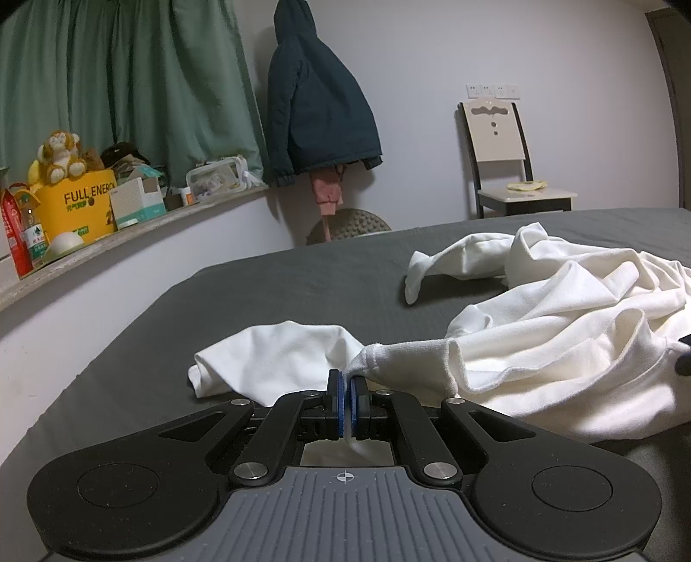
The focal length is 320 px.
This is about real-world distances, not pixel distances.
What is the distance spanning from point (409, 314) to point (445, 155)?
160.6 centimetres

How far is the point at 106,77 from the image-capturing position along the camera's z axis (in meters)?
0.996

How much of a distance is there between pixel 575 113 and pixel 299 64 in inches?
65.71

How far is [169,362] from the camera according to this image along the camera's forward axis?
1.172ft

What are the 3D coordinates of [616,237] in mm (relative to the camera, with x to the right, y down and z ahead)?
(545, -121, 467)

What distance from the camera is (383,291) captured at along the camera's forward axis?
43.3 centimetres

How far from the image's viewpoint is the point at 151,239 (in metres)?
0.608

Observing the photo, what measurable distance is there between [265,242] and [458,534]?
1404 mm

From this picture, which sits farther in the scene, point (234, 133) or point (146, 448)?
point (234, 133)

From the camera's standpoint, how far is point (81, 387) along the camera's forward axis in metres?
0.323

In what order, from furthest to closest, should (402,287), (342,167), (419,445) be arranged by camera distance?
(342,167) > (402,287) > (419,445)

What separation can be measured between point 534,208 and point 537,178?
0.533 m

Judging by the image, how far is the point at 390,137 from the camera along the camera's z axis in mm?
1625

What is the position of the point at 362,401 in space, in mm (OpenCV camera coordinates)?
(7, 34, 104)

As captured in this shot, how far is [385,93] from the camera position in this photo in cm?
151.6

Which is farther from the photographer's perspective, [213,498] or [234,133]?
[234,133]

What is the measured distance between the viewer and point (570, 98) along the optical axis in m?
1.352
